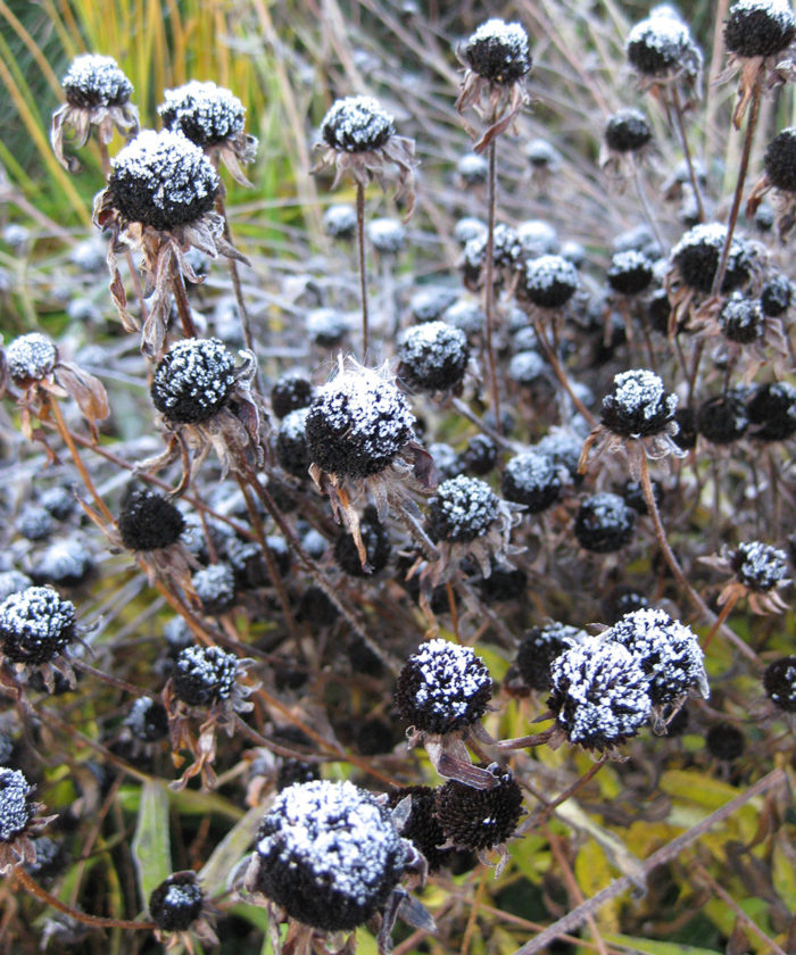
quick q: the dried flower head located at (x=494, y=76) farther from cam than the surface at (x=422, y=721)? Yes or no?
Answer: Yes
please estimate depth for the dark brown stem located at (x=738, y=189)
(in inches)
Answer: Around 10.6 in.
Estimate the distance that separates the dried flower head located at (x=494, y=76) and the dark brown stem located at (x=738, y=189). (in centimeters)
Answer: Looks like 5.4 cm.
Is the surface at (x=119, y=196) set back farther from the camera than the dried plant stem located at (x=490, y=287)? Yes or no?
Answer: No
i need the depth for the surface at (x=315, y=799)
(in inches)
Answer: 8.1 in from the camera.
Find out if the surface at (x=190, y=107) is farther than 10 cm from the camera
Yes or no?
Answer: Yes
